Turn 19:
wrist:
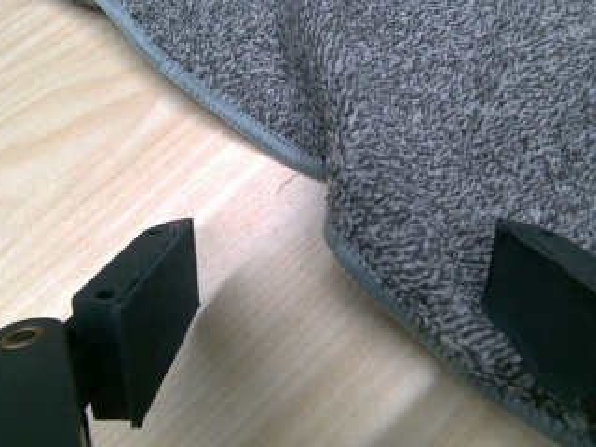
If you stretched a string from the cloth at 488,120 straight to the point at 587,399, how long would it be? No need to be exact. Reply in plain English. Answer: Close to 71 mm.
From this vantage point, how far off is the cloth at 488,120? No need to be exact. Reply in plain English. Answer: It's 108 mm away.
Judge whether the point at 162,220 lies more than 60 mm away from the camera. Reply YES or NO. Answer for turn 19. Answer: YES
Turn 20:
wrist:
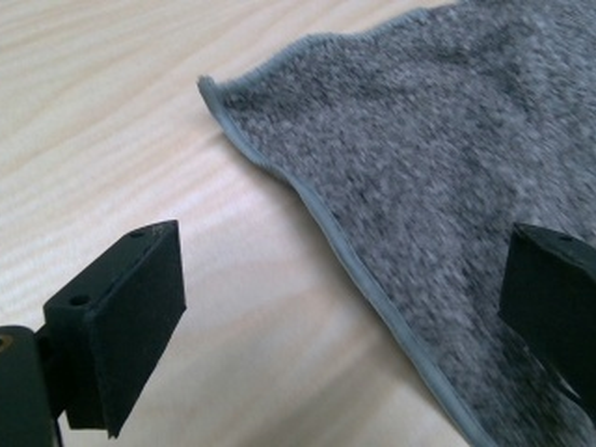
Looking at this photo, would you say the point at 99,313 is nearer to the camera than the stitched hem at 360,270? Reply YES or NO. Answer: YES
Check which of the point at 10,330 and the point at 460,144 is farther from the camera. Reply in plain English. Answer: The point at 460,144 is further away.
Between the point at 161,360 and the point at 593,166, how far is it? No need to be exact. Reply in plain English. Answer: I get 183 mm.
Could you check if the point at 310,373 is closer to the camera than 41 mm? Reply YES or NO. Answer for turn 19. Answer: NO
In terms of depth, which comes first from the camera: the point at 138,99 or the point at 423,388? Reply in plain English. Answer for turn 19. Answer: The point at 423,388, I think.
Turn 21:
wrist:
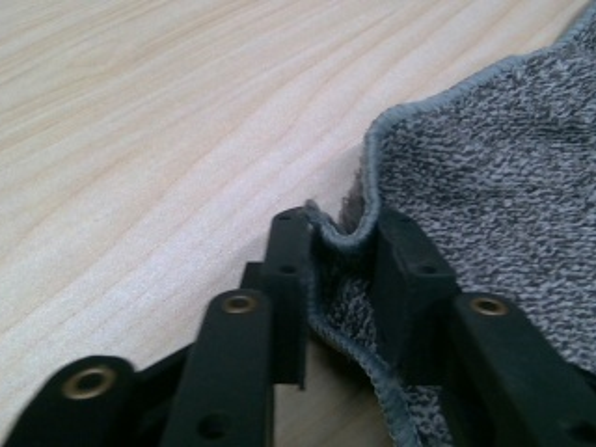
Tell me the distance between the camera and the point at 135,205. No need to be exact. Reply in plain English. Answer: 123 mm, roughly.
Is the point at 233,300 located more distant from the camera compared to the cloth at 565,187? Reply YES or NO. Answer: NO
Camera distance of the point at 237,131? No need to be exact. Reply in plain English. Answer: Its depth is about 136 mm.
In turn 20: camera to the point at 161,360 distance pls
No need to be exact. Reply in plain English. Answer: That's 122 mm.
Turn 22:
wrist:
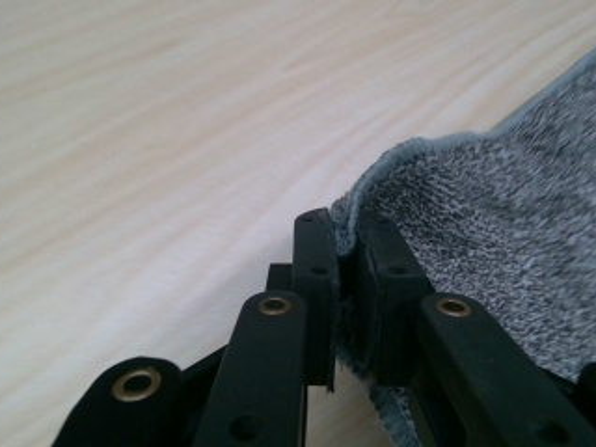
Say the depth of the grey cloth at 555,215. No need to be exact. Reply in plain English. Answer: It's roughly 173 mm from the lens.
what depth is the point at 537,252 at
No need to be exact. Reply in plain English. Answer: Somewhere near 166 mm.
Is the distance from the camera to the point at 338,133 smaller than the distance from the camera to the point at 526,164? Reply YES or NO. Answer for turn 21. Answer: NO
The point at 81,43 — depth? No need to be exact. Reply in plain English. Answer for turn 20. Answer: Looks like 177 mm.
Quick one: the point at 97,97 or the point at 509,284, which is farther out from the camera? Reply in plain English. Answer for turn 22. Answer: My answer is the point at 97,97.
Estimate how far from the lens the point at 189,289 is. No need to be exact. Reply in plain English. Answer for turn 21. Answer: It's roughly 111 mm from the lens.
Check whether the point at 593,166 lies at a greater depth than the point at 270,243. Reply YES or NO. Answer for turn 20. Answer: YES
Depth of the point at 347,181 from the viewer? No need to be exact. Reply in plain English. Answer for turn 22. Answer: Depth: 183 mm.
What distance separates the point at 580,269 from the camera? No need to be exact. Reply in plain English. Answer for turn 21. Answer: It's about 95 mm away.
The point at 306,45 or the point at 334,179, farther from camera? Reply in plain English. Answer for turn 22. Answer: The point at 306,45, it's more distant.
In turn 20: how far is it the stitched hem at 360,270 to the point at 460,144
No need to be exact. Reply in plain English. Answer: Roughly 76 mm in a straight line.
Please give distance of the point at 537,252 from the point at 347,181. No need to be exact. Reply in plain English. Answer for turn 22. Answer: Around 85 mm.
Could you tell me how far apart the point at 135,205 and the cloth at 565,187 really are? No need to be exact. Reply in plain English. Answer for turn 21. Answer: 123 mm or so.
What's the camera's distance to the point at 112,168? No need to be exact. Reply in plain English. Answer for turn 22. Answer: 190 mm from the camera.
